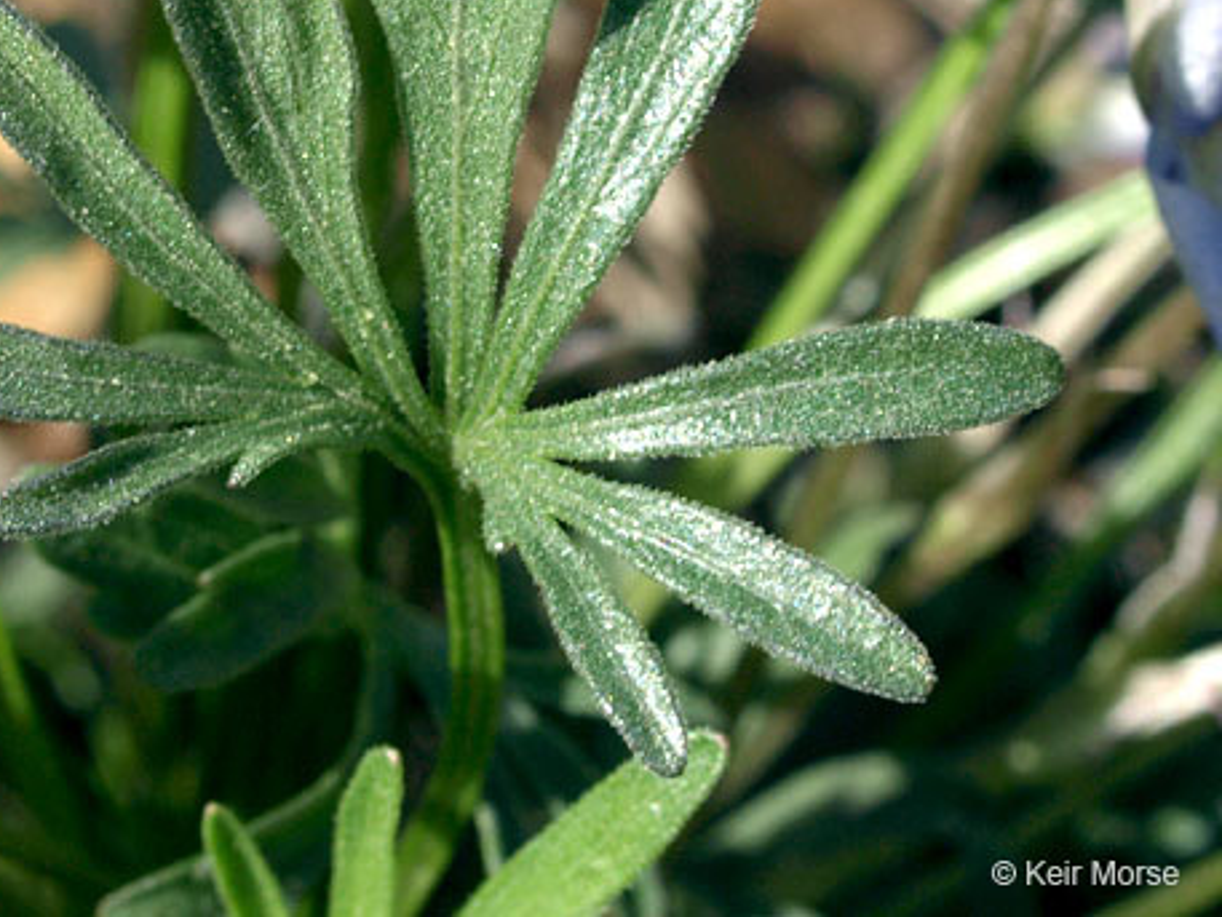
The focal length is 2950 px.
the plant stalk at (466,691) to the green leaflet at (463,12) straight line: 2.5 cm.
